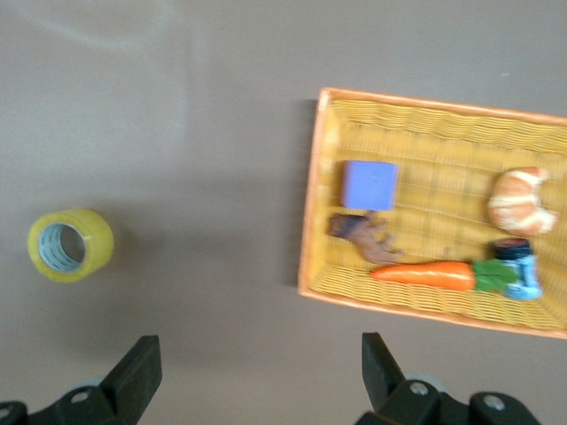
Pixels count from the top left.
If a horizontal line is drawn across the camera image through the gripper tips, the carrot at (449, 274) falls above it.
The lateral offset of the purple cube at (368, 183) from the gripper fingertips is 5 inches right.
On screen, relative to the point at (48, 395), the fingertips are higher.
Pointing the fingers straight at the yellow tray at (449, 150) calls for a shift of 10 inches right and 4 inches up.
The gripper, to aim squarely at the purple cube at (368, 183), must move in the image up.
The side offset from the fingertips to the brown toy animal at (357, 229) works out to 5 inches right.
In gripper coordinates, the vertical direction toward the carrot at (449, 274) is down.
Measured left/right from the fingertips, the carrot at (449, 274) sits 10 inches right.
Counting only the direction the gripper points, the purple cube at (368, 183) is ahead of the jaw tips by 11 inches.
